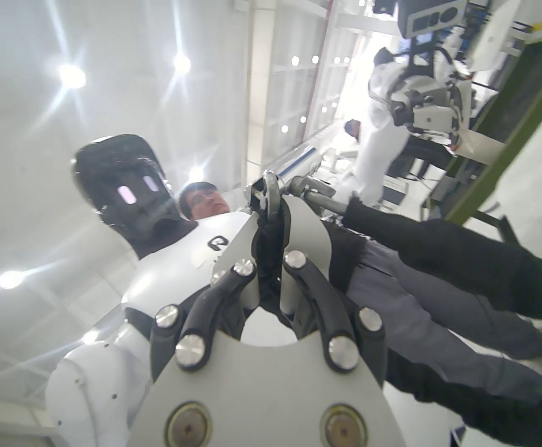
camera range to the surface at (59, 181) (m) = 2.64
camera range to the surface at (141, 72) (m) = 2.82
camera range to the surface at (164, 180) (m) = 0.47
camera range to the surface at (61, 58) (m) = 2.11
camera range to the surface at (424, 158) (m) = 2.30
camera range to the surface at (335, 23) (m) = 5.07
